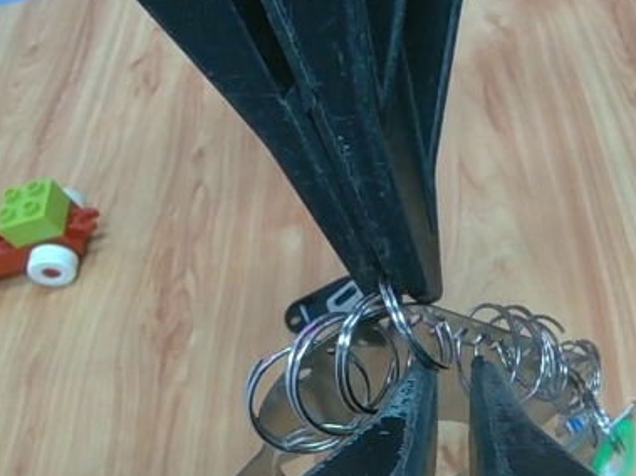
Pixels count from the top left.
<question>Pick the nearer of the point at (521, 77) and the point at (391, 310).
A) the point at (521, 77)
B) the point at (391, 310)</question>
<answer>B</answer>
<question>what is distance between the point at (220, 359) and the point at (521, 77)
A) 14.0 cm
B) 47.0 cm
C) 25.7 cm
D) 86.0 cm</question>
<answer>C</answer>
<question>What's the camera depth reading for the point at (27, 238)?
A) 10.2 cm
B) 22.2 cm
C) 48.3 cm</question>
<answer>C</answer>
<question>How far is the point at (512, 74) from the point at (442, 25)?
A) 33.5 cm
B) 61.0 cm
C) 10.1 cm
D) 18.4 cm</question>
<answer>A</answer>
<question>How far is the point at (220, 359) from me, looking through this camera?
A) 10.7 cm
B) 41.5 cm
C) 21.0 cm
D) 81.8 cm</question>
<answer>B</answer>
